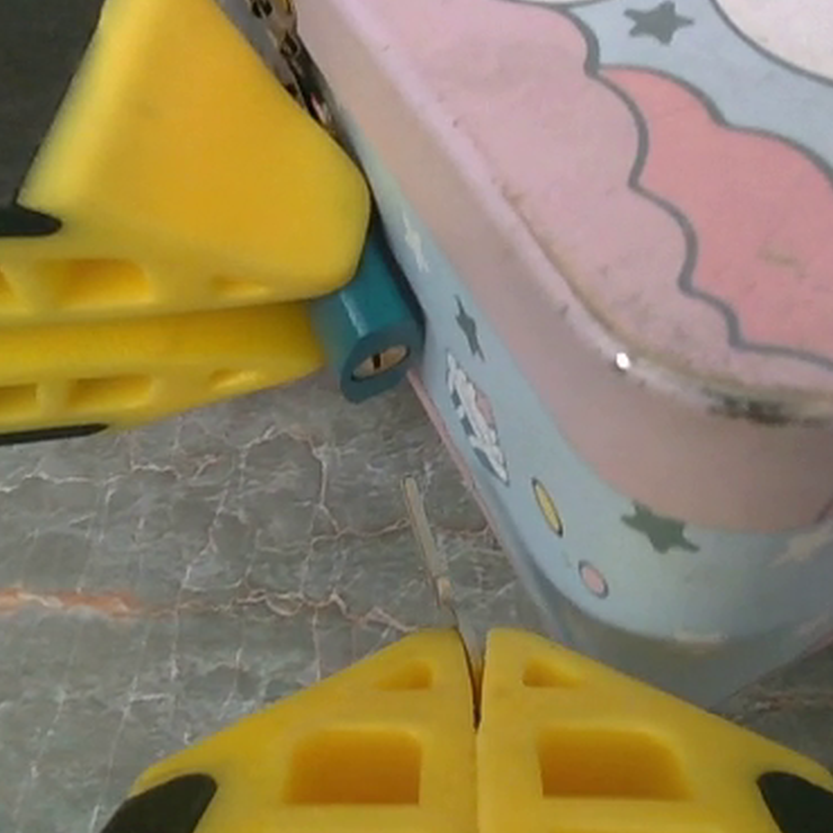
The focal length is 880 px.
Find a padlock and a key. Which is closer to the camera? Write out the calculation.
Padlock: at (356, 336), depth ≈ 10.5 cm
Key: at (415, 509), depth ≈ 17.8 cm
Comparison: 10.5 < 17.8
Closer: padlock
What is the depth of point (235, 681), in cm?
17.5
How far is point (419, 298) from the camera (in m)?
0.108
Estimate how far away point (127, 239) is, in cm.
8.5
